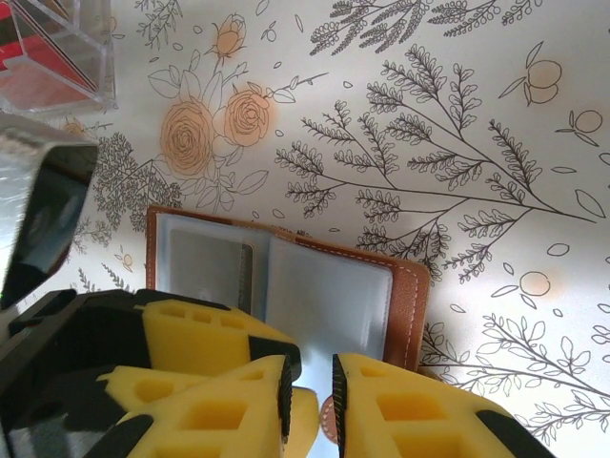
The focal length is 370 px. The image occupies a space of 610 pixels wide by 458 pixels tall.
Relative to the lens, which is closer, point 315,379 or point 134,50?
point 315,379

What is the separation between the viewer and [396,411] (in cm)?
7.1

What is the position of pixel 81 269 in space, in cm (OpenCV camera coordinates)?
(-16.1, 2.9, 26.2)

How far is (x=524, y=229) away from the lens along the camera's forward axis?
5.02 inches

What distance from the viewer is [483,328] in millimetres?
138

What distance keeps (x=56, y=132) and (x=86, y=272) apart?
0.186 meters

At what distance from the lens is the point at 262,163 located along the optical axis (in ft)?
0.579

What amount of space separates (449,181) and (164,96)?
0.156 meters

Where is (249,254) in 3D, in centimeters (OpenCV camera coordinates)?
(-2.8, 1.2, 17.5)

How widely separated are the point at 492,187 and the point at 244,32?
0.129 meters

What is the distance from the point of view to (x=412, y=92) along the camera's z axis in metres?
0.140

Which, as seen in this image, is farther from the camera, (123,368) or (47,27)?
(47,27)

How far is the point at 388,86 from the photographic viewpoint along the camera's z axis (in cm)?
14.4

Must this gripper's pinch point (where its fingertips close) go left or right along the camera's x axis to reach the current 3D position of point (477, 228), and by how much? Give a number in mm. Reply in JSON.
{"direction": "right", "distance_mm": 60}

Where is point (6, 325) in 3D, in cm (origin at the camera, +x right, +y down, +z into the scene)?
(-10.2, 3.3, 12.4)

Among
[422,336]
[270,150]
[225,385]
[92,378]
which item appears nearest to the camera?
[225,385]

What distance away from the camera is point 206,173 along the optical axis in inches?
7.65

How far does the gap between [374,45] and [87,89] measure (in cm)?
16.6

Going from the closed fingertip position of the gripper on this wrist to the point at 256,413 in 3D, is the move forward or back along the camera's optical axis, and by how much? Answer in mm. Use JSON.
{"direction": "back", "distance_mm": 31}

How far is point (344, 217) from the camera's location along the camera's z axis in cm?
16.0

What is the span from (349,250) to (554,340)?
0.079 metres

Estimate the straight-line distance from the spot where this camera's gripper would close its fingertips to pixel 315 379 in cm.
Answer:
7.2

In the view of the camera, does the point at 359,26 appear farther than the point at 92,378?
Yes

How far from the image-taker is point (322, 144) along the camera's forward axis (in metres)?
0.160

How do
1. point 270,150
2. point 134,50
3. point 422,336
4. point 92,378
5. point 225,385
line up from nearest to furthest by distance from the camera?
point 225,385
point 92,378
point 422,336
point 270,150
point 134,50

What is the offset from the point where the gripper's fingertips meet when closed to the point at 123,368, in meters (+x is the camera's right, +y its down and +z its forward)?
(-0.053, 0.004, 0.010)

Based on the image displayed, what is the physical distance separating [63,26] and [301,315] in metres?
0.197
